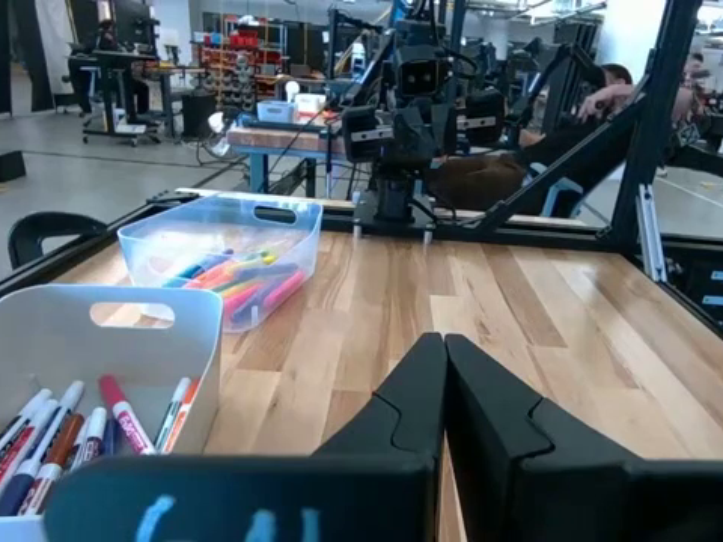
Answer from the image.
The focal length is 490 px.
Find the depth of the spot at (6,139). 394.0 cm
Estimate the distance that separates the spot at (289,243) and the spot at (151,496). 63.1 cm
Would you say the spot at (289,243) is behind the spot at (446,493), depth-wise, from the camera's view? yes
Please tell me the depth of the spot at (83,146) as seen from the camera. 418.2 cm
In this picture, how far from the camera is the spot at (104,322)? 43.4 cm
What depth would a depth sensor at the camera report for the spot at (249,60)? 390.8 cm
